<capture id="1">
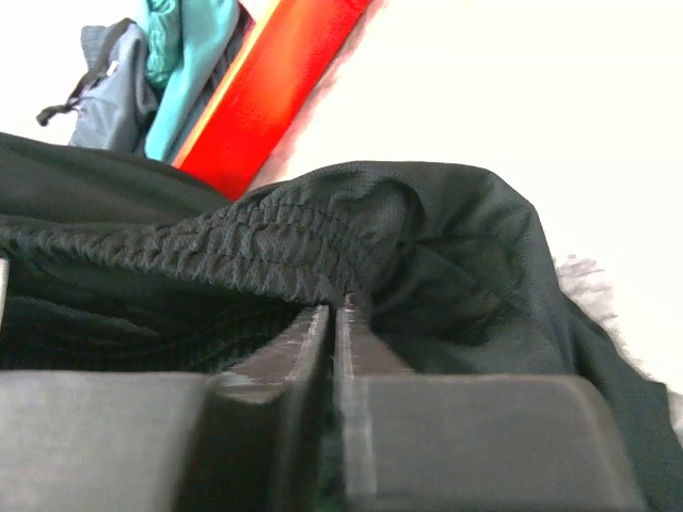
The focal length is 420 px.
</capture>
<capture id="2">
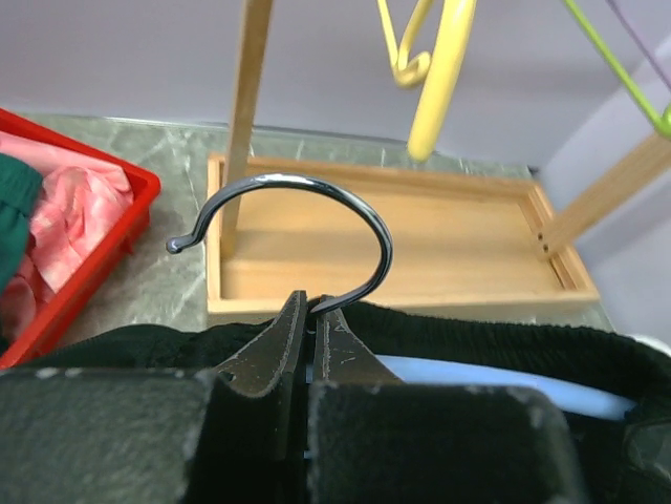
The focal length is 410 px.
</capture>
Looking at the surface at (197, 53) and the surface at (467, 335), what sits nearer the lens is the surface at (467, 335).
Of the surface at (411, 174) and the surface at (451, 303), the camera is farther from the surface at (411, 174).
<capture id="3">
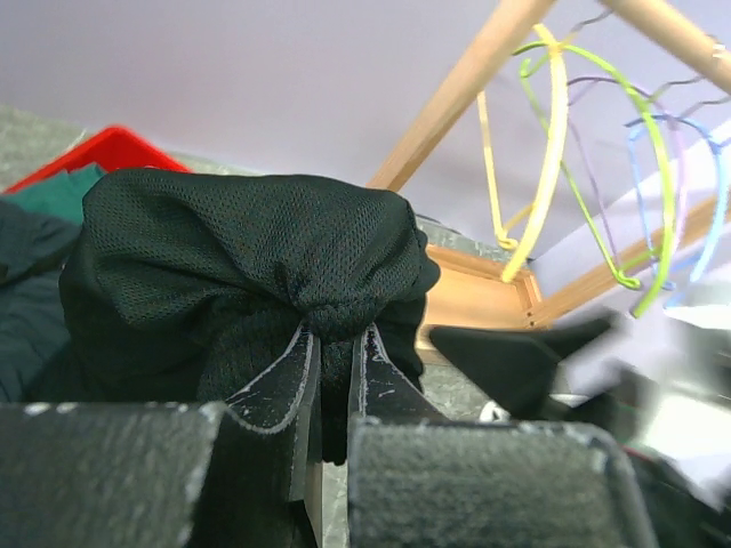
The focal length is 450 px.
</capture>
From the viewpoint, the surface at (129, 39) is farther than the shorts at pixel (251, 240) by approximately 487 mm.
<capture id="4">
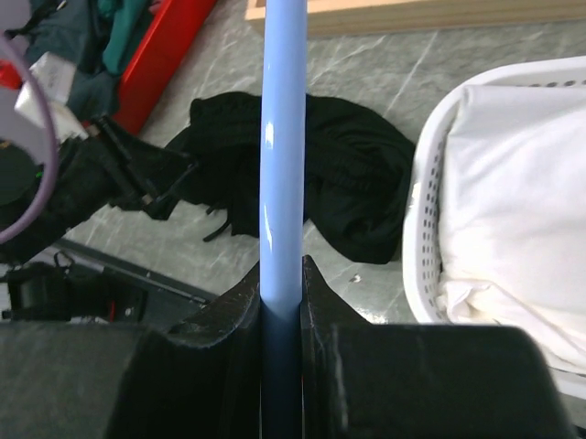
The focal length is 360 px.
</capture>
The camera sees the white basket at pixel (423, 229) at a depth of 309 mm.
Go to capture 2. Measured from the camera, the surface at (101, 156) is 466 mm away.
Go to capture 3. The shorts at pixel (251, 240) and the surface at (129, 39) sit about 652 mm from each other.
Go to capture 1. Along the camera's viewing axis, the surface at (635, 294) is 176 mm out.
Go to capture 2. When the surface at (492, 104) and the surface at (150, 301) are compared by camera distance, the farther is the surface at (492, 104).
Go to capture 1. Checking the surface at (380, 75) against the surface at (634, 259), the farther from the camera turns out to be the surface at (380, 75).
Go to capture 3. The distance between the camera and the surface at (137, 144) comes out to 658 mm.
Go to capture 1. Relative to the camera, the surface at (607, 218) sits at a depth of 192 mm.
